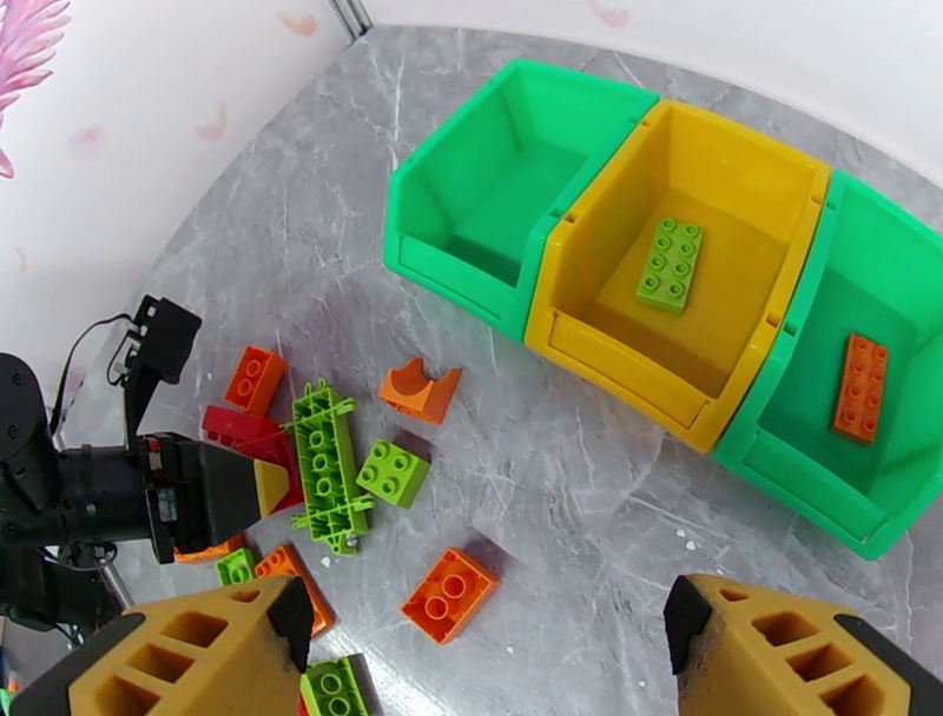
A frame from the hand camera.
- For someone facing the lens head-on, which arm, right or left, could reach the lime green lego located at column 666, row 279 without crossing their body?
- Left.
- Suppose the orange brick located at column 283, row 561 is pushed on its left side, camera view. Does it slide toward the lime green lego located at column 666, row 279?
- Yes.
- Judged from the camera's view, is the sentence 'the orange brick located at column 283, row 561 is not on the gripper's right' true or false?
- True.
